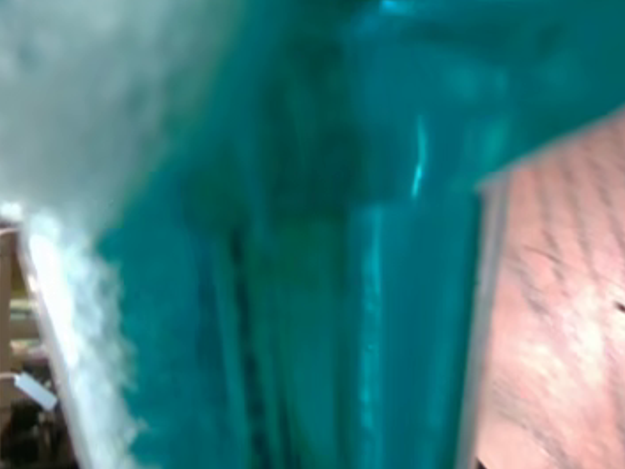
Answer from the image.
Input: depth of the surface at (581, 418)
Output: Around 174 mm.
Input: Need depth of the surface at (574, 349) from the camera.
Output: Around 178 mm.
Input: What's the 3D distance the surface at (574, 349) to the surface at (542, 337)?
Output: Around 11 mm.
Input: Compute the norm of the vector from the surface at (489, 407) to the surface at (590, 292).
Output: Around 56 mm.
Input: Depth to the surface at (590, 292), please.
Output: Around 175 mm.
